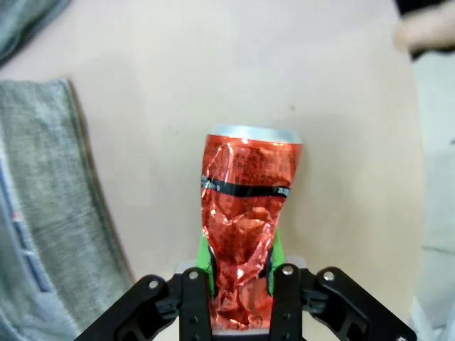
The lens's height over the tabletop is 177 mm.
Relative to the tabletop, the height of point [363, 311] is 103 mm.
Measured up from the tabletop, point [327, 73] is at 0 mm.
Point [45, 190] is 59 mm above the tabletop.
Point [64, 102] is 20 mm above the tabletop.
